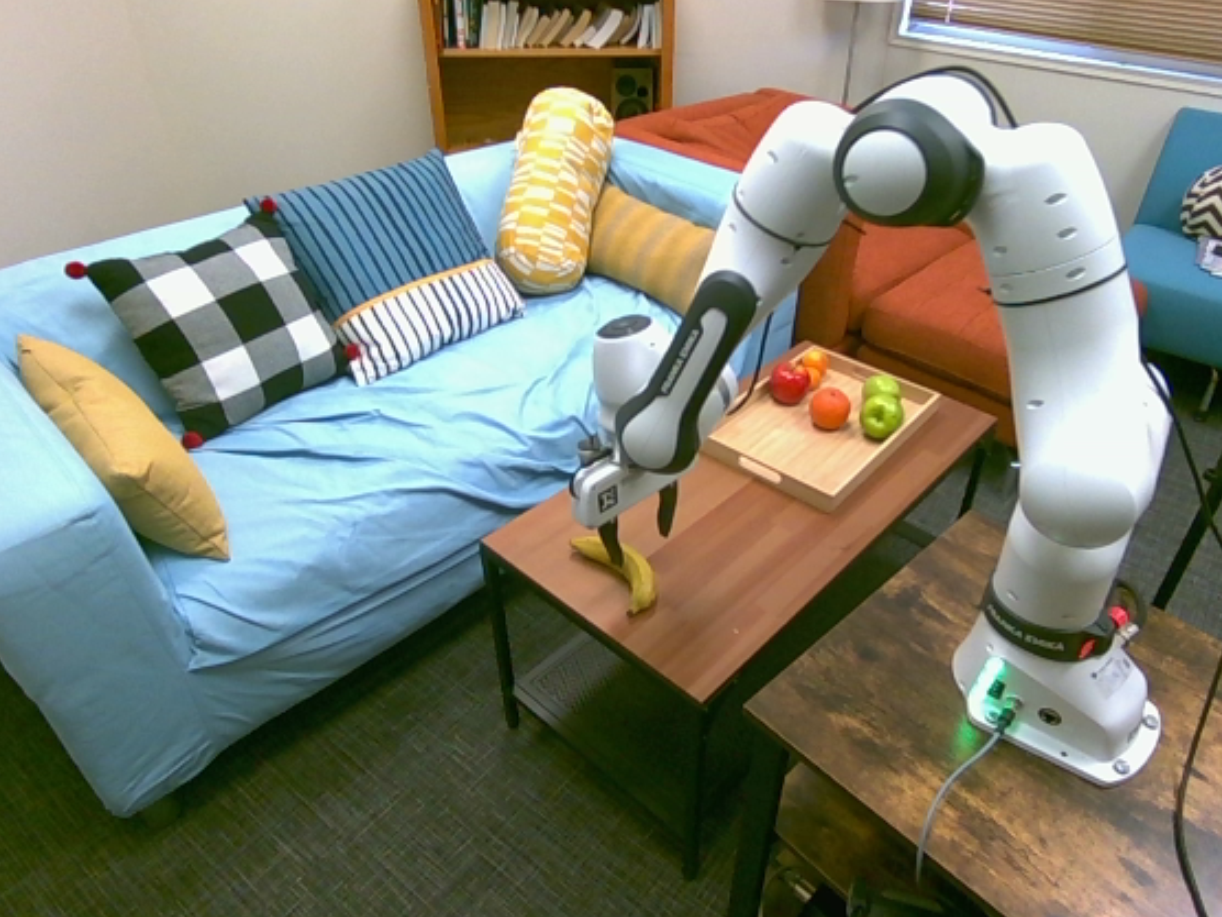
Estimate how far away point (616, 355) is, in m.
1.02
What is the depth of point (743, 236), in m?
0.86
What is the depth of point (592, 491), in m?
1.09
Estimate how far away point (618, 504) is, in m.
1.13
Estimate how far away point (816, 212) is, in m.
0.83
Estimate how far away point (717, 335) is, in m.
0.88
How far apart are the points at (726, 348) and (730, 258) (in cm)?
9.0
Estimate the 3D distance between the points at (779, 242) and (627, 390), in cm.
28.2
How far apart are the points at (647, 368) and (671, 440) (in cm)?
12.9
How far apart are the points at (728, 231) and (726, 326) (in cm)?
9.4
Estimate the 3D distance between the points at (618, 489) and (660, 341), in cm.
21.0
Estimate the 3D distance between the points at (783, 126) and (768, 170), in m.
0.04
